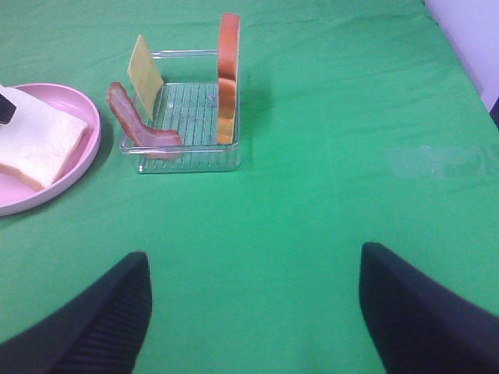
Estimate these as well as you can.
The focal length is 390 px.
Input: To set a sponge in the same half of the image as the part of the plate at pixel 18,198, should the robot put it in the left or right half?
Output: Left
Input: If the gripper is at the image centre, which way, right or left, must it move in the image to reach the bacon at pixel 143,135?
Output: Left
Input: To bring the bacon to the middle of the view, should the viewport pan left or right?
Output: Left
